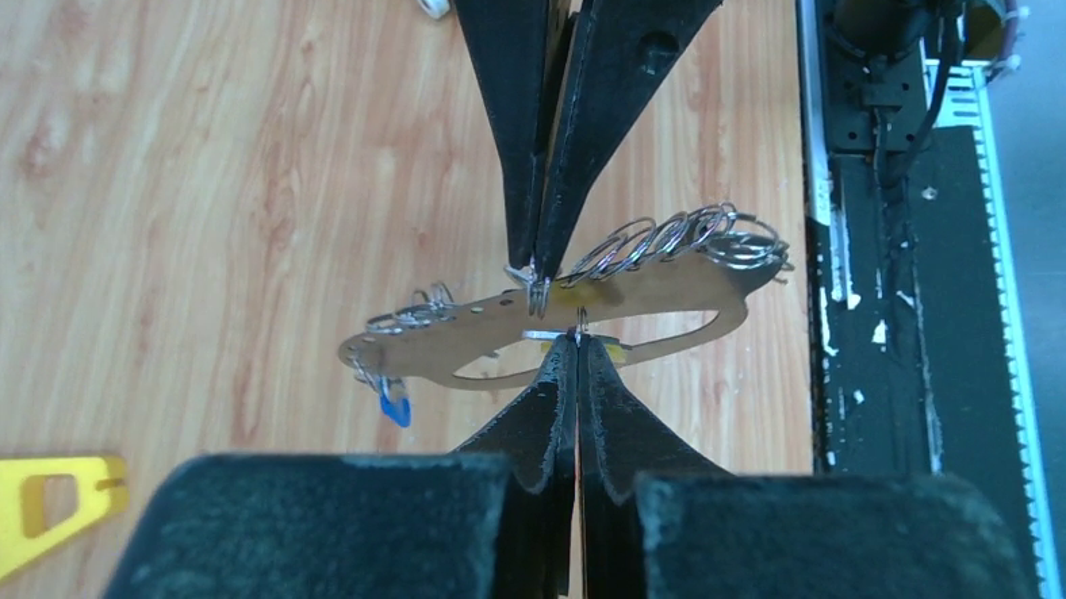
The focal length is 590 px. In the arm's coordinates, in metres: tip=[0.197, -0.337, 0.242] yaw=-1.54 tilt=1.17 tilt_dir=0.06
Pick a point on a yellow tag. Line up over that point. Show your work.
Yellow tag: pixel (30, 538)
Going straight down, the gripper lands at: (601, 409)
Offset right in the picture ≈ -0.340 m
Offset up in the picture ≈ -0.080 m
Picture right, in the arm's axes = (cos(yaw), sin(yaw)) = (cos(-1.54), sin(-1.54)) = (0.031, -1.000)
Picture up, in the arm's axes = (-sin(yaw), cos(yaw)) = (1.000, 0.031)
Move = offset right × picture right + offset up × picture up = -0.340 × (0.031, -1.000) + (-0.080) × (1.000, 0.031) = (-0.091, 0.338) m
Target = tip + move = (0.197, -0.337) + (-0.091, 0.338) = (0.106, 0.001) m
Length of the move = √((-0.091)² + 0.338²) = 0.350 m
Lined up before moving (within 0.02 m)? 0.350 ≥ 0.02, so no
